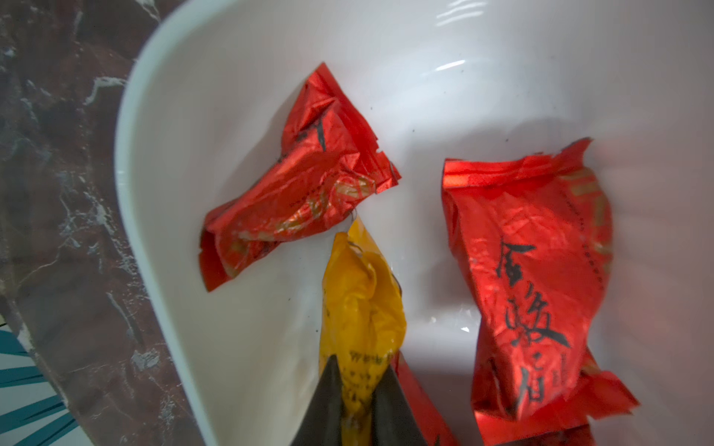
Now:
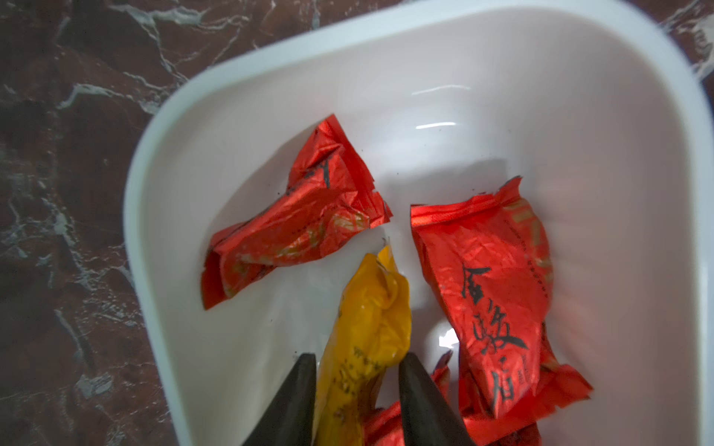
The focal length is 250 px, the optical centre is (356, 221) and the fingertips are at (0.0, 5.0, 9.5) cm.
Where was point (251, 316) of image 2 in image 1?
[269, 293]
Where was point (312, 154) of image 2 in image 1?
[303, 113]
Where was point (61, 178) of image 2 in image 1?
[96, 172]
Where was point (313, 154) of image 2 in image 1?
[305, 113]
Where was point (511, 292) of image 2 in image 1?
[558, 278]
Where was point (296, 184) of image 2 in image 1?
[289, 149]
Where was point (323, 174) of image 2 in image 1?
[317, 135]
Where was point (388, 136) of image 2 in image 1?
[400, 85]
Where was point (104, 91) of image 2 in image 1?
[119, 81]
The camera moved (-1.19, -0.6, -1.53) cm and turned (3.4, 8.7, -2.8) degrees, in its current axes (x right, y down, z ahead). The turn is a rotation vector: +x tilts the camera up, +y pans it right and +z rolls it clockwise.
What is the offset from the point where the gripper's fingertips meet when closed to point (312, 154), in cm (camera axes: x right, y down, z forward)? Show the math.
Same point in image 1: (303, 113)
Lens distortion: small
Without the rotation = (303, 113) rotated by (-3.4, -8.7, 2.8) degrees = (269, 123)
Disparity in x = 269 - 312 = -43 px
Pixels from centre = 269 - 356 = -87 px
Depth = (focal length × move right - pixels from centre × move ahead) / disparity = (250 × (-1.19) - (-87) × (-1.53)) / (-43) = (-297.5 - 133.11) / (-43) = -430.61 / (-43) = 10.0 cm
Right of the camera ≈ -1.8 cm
Down from the camera ≈ -2.5 cm
Offset = (right, down, depth) - fingertips = (-1.8, -2.5, 10.0) - (0.0, 5.0, 9.5) = (-1.8, -7.5, 0.5) cm
If I closed now, would that point be between the fingertips? no
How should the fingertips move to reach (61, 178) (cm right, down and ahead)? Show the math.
Same point in image 1: (96, 172)
Lens distortion: small
Without the rotation = (96, 172) rotated by (-3.4, -8.7, 2.8) degrees = (9, 163)
Disparity in x = 9 - 61 = -52 px
Pixels from centre = 9 - 356 = -347 px
Depth = (focal length × move right - pixels from centre × move ahead) / disparity = (250 × (-1.19) - (-347) × (-1.53)) / (-52) = (-297.5 - 530.91) / (-52) = -828.41 / (-52) = 15.9 cm
Right of the camera = (x - centre x) × depth / focal length = (61 - 356) × 15.9 / 250 = -18.8 cm
Down from the camera = (y - centre y) × depth / focal length = (178 - 221) × 15.9 / 250 = -2.7 cm
Offset = (right, down, depth) - fingertips = (-18.8, -2.7, 15.9) - (0.0, 5.0, 9.5) = (-18.8, -7.7, 6.4) cm
If I closed now, would that point be between the fingertips? no
